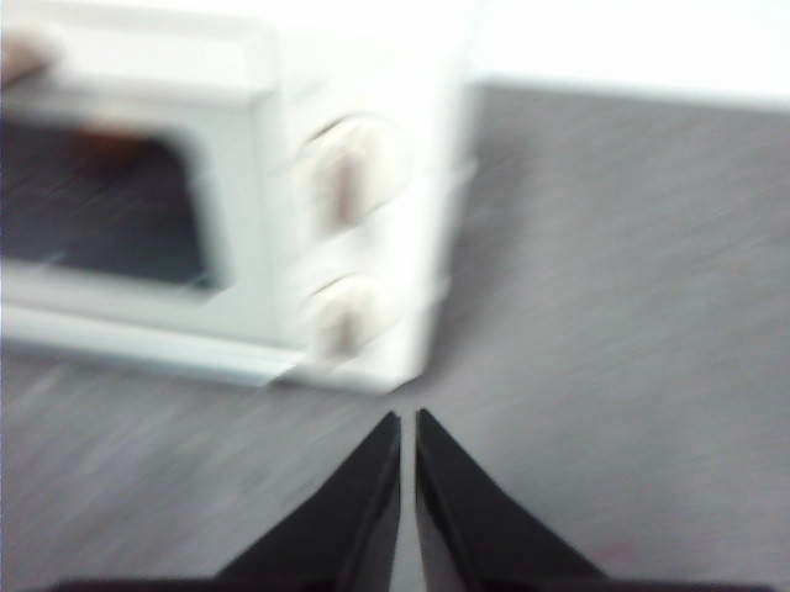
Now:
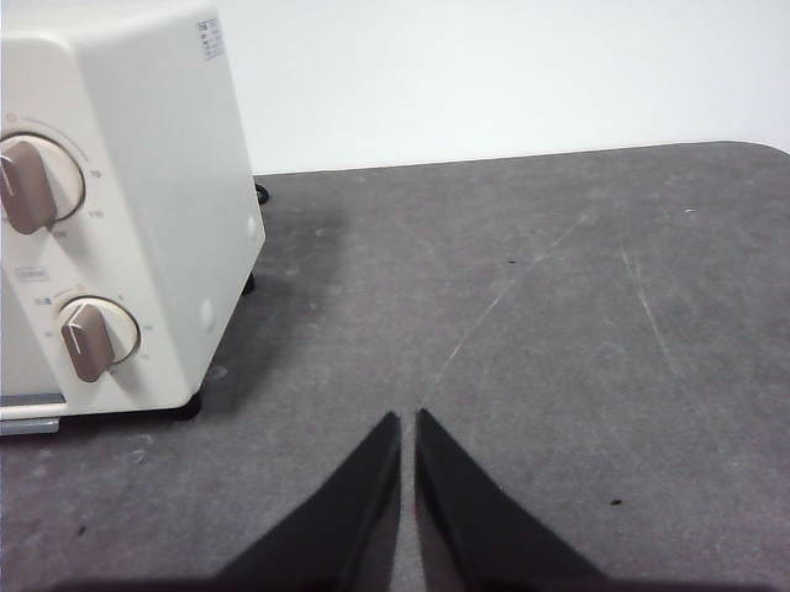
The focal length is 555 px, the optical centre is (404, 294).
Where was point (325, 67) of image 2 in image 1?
out of view
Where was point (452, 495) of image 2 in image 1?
on the gripper
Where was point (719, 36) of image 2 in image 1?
out of view
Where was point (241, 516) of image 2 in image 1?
hidden
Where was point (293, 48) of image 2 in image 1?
out of view
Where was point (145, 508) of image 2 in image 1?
hidden
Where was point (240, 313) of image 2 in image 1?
hidden
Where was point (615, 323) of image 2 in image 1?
out of view
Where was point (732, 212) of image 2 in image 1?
out of view
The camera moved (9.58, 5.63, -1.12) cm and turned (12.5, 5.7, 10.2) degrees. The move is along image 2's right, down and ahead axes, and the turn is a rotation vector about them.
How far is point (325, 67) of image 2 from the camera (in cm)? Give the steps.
Same point in image 1: out of view, so can't triangulate
Depth by eye ≈ 63.3 cm
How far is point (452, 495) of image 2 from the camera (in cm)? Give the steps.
Same point in image 1: it moves with the camera, so can't triangulate
Depth by eye ≈ 8.3 cm
